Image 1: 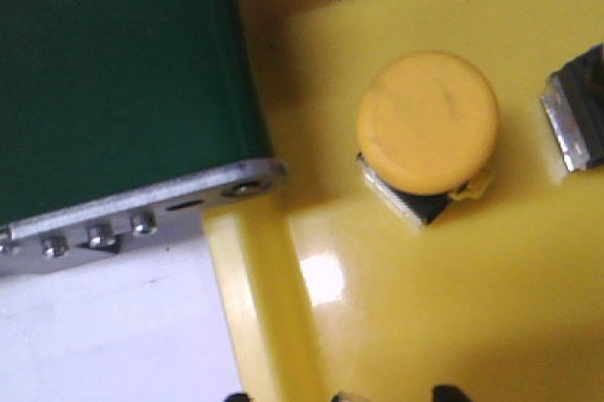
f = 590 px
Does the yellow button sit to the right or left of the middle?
right
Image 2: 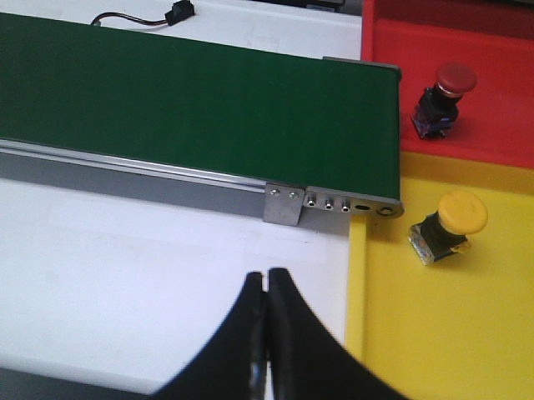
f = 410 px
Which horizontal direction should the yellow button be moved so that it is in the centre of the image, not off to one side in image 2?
left
